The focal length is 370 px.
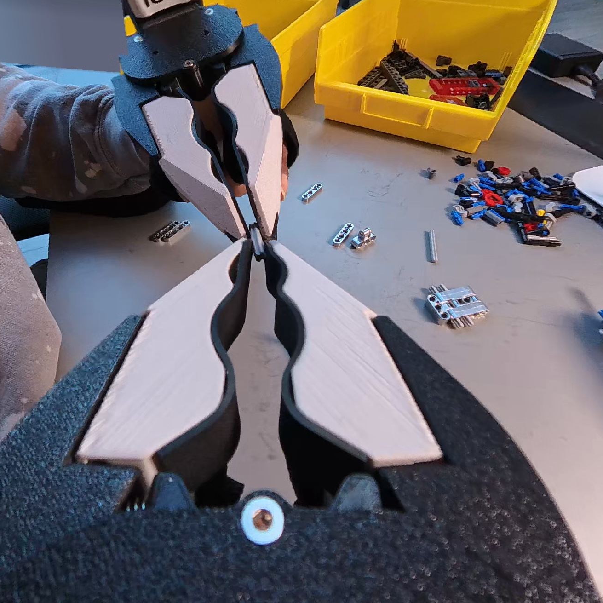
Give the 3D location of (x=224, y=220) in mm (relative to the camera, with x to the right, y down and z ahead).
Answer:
(-36, -37, 163)

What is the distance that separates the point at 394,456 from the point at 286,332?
48 mm

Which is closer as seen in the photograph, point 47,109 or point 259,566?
point 259,566

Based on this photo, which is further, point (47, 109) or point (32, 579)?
point (47, 109)

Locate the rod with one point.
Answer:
(256, 242)

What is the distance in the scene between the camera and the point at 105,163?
30.1 centimetres

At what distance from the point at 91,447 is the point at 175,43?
0.218 metres

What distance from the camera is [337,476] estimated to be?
0.235 ft

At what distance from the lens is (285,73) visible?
443 mm

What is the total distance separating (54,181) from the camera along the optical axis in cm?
31.6

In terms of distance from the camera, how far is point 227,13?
7.86 inches

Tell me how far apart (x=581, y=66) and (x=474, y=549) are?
736 mm

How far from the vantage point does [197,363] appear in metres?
0.081

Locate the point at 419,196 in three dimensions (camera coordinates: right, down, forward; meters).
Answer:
(0.116, -0.109, 0.386)

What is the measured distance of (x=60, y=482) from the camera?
57 mm

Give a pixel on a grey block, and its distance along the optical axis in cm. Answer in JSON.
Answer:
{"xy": [456, 305], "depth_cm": 29.0}

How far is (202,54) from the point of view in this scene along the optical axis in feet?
0.615

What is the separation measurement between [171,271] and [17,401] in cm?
14.6
